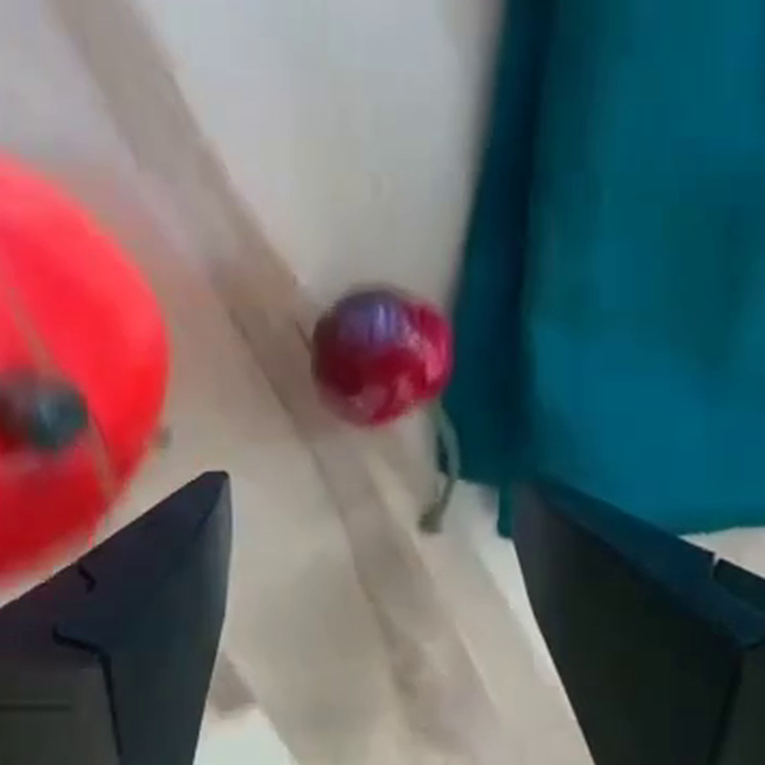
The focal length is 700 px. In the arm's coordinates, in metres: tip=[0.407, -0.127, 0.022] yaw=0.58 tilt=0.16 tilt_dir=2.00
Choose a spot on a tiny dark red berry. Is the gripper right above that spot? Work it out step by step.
Tiny dark red berry: at (380, 352)
Where the gripper would land: (377, 454)
Offset right in the picture ≈ -0.002 m
Offset up in the picture ≈ 0.023 m
Picture right, in the arm's axes = (cos(yaw), sin(yaw)) = (cos(0.58), sin(0.58)) = (0.836, 0.548)
Picture up, in the arm's axes = (-sin(yaw), cos(yaw)) = (-0.548, 0.836)
Move = offset right × picture right + offset up × picture up = -0.002 × (0.836, 0.548) + 0.023 × (-0.548, 0.836) = (-0.014, 0.018) m
Goal = tip + move = (0.407, -0.127) + (-0.014, 0.018) = (0.393, -0.109) m
Length of the move = √((-0.014)² + 0.018²) = 0.023 m
Lined up (within 0.02 m)? 0.023 ≥ 0.02, so no
